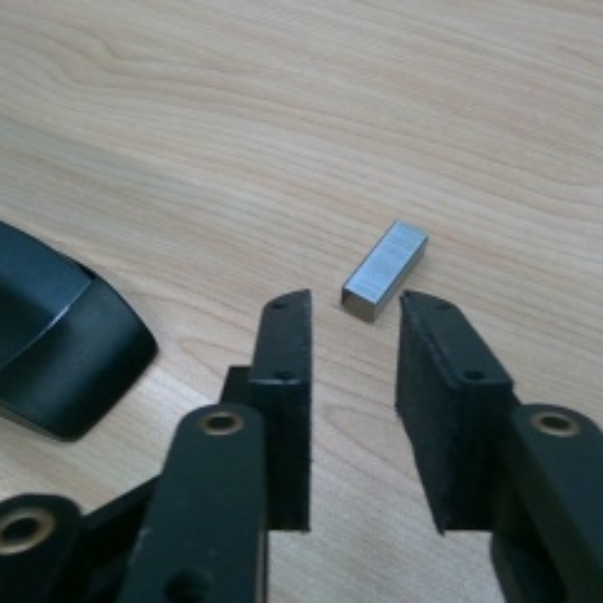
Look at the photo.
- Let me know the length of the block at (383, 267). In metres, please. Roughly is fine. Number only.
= 0.04
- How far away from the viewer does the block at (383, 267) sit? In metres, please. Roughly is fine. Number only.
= 0.18
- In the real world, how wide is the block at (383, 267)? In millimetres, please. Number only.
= 14
